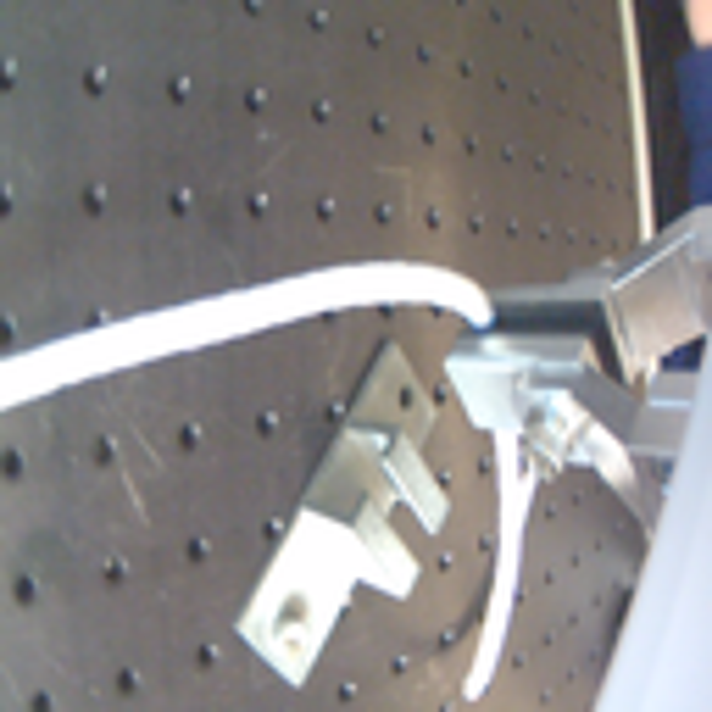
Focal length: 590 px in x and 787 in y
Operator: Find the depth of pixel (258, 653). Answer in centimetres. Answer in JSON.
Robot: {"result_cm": 16.4}
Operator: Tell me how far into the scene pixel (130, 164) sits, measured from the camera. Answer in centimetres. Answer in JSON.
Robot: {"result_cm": 14.1}
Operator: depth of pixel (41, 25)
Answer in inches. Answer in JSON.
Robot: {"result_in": 4.9}
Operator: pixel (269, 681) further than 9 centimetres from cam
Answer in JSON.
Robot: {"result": true}
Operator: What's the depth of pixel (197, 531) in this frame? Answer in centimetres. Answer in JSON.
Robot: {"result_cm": 15.3}
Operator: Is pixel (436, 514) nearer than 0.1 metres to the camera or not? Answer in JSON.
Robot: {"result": false}
